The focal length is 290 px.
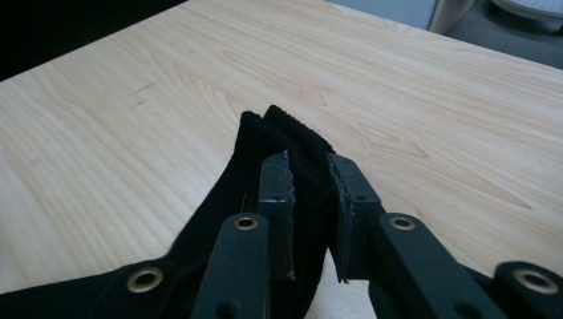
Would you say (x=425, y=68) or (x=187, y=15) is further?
(x=187, y=15)

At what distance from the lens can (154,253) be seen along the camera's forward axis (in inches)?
7.44

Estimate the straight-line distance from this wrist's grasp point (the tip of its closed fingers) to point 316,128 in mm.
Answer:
146

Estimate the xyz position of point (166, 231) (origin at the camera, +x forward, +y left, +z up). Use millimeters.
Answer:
(198, 79, -50)

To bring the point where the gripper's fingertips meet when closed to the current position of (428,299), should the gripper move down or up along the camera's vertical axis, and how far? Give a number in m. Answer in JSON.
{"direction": "down", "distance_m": 0.017}

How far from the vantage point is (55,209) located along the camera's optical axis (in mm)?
216

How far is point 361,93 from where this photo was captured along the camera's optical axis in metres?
0.278

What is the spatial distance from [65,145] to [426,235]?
0.301m

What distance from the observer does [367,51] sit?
32.6cm

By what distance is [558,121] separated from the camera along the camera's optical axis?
9.47 inches

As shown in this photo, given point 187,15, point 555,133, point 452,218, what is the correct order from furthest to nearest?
1. point 187,15
2. point 555,133
3. point 452,218

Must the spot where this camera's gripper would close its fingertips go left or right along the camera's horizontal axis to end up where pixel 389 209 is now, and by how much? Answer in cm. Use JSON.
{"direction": "right", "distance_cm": 6.6}

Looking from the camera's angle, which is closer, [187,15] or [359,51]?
[359,51]

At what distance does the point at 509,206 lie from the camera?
0.637 feet

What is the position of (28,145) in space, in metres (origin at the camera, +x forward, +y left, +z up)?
(0.262, 0.231, 0.012)

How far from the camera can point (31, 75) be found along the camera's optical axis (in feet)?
1.108

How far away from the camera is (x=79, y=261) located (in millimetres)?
189

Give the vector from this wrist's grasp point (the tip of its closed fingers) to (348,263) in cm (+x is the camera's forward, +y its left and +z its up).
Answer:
(-3.5, -0.9, -2.2)

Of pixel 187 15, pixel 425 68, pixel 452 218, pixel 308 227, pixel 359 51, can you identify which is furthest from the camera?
pixel 187 15

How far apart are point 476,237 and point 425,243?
0.157m

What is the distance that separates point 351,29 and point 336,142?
0.633ft

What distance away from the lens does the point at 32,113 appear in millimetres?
292

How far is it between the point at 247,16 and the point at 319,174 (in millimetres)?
371

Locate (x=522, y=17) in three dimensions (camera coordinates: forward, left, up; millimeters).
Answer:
(1501, -1263, 738)

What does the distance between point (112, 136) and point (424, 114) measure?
0.282 meters

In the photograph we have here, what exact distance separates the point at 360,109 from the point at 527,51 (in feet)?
5.113

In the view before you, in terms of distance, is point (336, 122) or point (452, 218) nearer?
point (452, 218)
